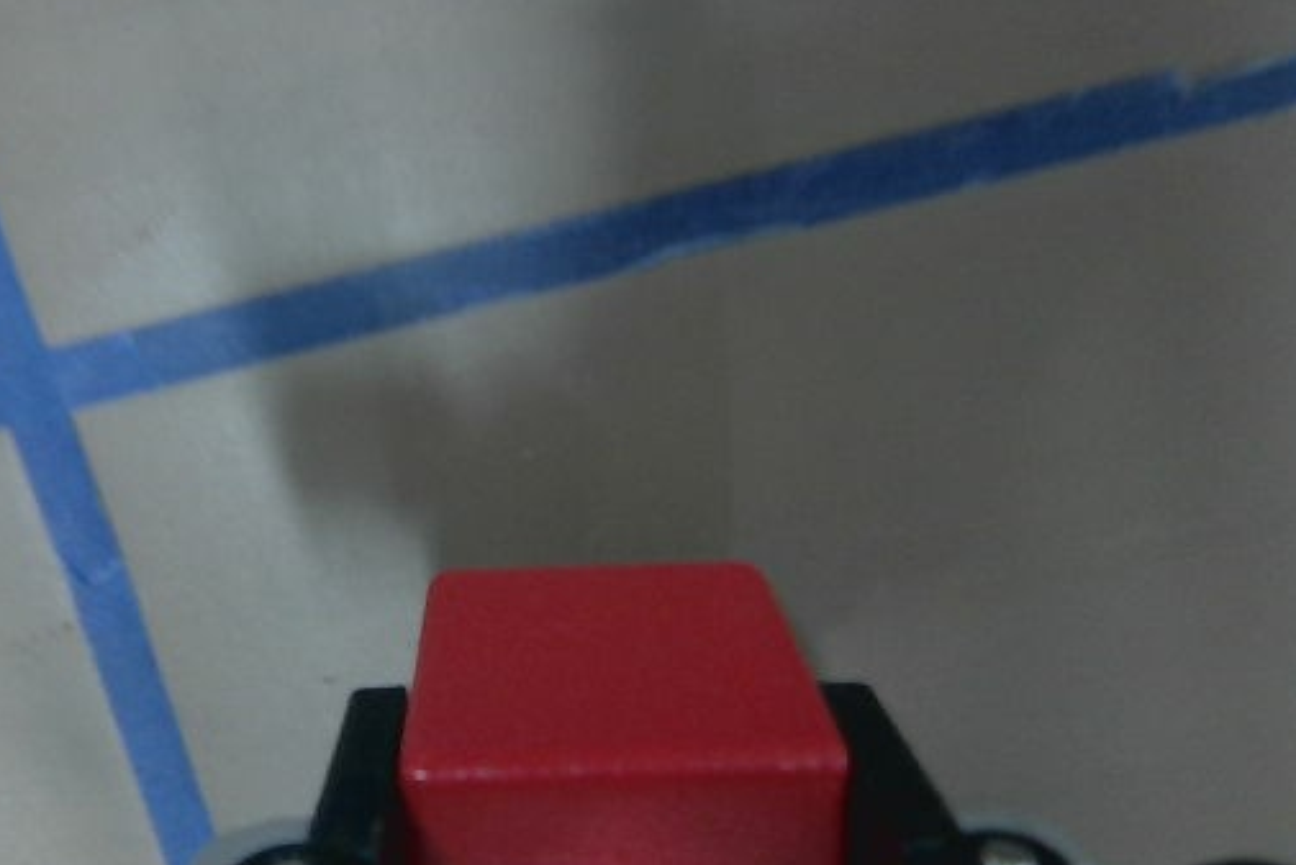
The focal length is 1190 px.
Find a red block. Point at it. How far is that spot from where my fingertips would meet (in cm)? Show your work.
Where the fingertips would meet: pixel (607, 750), depth ≈ 16.0 cm
Red block: pixel (624, 753), depth ≈ 12.7 cm
Forward = object depth - fingertip depth = 12.7 - 16.0 = -3.3 cm
Right of the fingertips ≈ -0.1 cm
Down from the fingertips ≈ -1.2 cm
Distance = √(forward² + right² + down²) = √((-3.3)² + (-0.1)² + (-1.2)²) = 3.5 cm
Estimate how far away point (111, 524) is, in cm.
18.8
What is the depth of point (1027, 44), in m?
0.170
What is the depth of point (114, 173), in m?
0.175
